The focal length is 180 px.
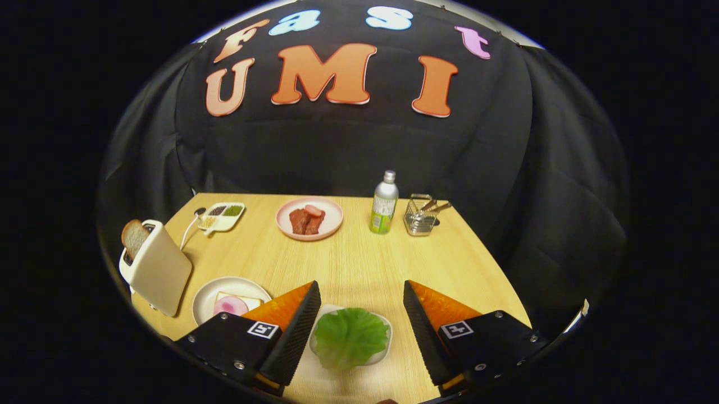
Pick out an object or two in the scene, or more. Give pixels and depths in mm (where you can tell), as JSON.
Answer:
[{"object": "divided white dish", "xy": [223, 216], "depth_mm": 480}, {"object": "pink ham round", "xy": [231, 306], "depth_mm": 227}, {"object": "white plate", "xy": [209, 293]}, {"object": "small white tray", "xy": [383, 352]}, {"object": "small bottle", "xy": [384, 203], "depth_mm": 451}, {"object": "cream toaster", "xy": [159, 269]}]

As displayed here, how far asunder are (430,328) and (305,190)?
0.751 metres

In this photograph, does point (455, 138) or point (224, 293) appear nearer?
point (224, 293)

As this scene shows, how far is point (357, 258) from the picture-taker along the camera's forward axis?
1.366 feet

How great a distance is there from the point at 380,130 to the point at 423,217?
1.253 feet

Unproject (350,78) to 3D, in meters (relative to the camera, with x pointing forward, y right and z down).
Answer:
(0.478, -0.048, -0.518)

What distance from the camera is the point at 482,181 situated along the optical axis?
716 millimetres

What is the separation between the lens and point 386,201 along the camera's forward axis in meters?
0.443

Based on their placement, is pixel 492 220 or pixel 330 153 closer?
pixel 330 153

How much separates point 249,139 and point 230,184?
1.032ft

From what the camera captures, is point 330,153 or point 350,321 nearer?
point 350,321

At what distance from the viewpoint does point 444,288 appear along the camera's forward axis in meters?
0.339

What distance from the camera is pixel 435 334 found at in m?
0.065

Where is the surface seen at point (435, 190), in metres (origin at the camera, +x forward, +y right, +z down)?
(0.750, 0.305, -0.093)

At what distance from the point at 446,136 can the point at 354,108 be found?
14.22 inches

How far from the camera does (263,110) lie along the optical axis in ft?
1.757

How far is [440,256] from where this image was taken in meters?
0.429

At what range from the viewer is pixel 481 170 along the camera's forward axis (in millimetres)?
686
